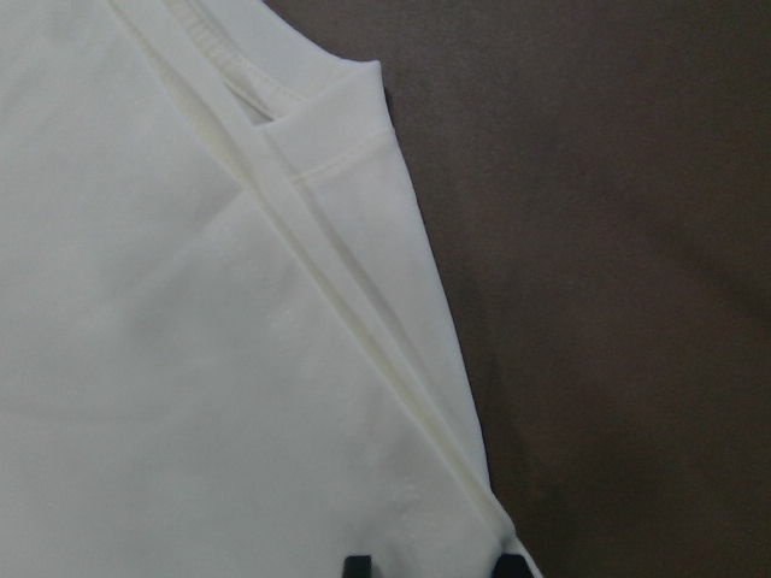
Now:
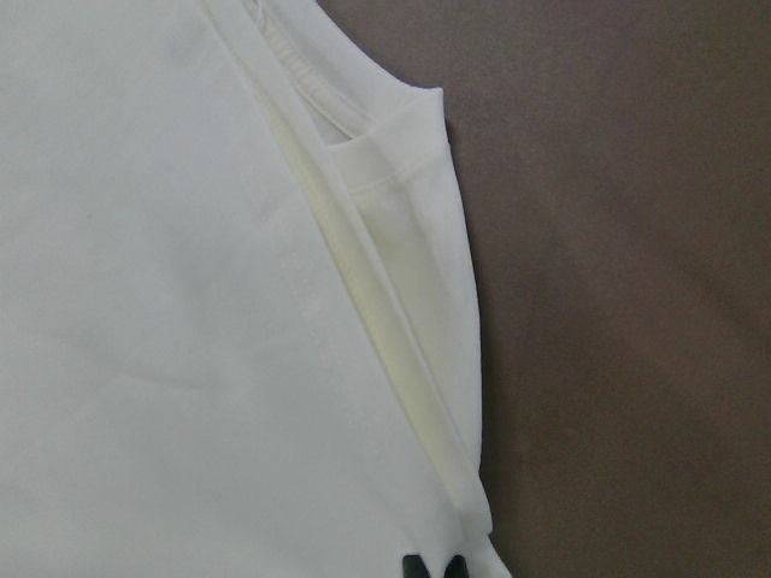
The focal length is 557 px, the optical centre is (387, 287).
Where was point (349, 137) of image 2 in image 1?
[271, 119]
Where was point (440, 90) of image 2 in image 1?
[377, 64]
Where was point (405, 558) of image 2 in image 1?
out of view
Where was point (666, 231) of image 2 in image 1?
[661, 226]
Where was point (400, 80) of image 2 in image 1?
[327, 51]
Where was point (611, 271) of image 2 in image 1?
[596, 277]
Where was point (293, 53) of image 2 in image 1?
[199, 21]
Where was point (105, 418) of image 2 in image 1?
out of view
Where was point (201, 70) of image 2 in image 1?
[88, 44]
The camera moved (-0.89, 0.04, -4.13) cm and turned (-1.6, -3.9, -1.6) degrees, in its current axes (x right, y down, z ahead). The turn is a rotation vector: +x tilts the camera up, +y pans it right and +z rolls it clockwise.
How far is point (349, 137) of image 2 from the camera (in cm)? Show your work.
Same point in image 1: (271, 119)
Lens distortion: small
Corrected for the turn = (271, 119) rotated by (1.6, 3.9, 1.6) degrees = (314, 101)
Disparity in y = 101 - 137 = -36 px
Pixels from centre = 101 - 287 = -186 px
Depth = (focal length * move down - pixels from centre * move ahead) / disparity = (557 * 0.04 - (-186) * (-4.13)) / (-36) = (22.28 - 768.18) / (-36) = -745.9 / (-36) = 20.7 cm
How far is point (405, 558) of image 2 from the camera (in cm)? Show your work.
Same point in image 1: out of view, so can't triangulate
Depth by eye ≈ 15.6 cm
